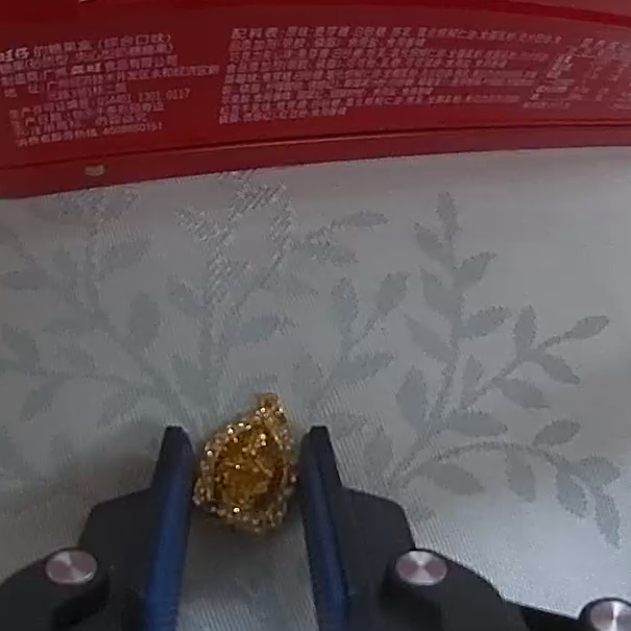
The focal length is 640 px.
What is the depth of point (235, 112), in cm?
13.5
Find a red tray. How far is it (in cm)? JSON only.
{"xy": [615, 17], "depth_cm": 12.5}
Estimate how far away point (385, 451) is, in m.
0.13
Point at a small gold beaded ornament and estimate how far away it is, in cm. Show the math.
Pixel: (244, 478)
Opposite edges: (235, 527), (262, 395)
Apparent size = √((262 - 235)² + (527 - 395)²) = 135 px
Physical size ≈ 2.8 cm
Distance from the camera = focal length × physical size / apparent size = 640 × 2.8 / 135 = 13.3 cm
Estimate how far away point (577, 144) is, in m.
0.18
